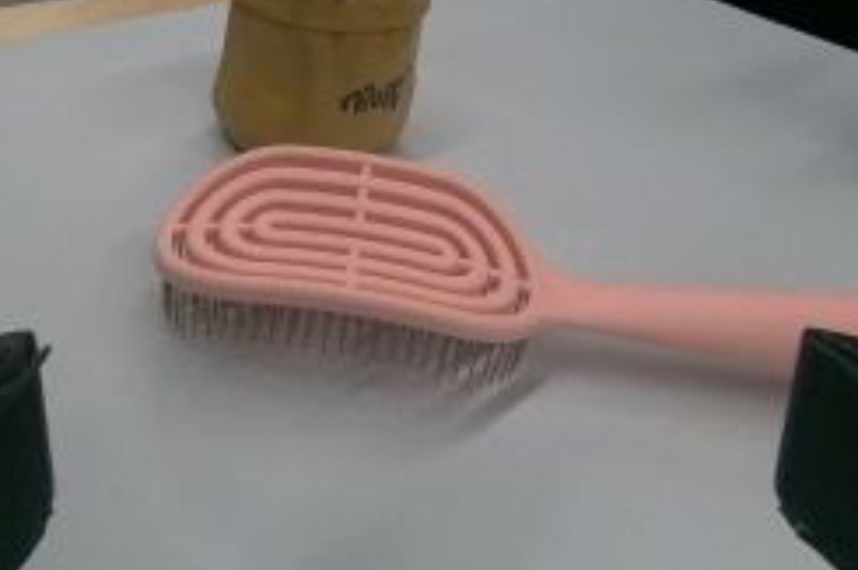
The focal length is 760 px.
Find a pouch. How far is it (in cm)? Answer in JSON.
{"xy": [320, 47], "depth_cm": 27.7}
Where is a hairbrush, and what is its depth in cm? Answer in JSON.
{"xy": [379, 260], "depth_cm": 22.3}
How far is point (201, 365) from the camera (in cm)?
22.4
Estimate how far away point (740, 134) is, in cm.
40.2
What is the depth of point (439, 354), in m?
0.232
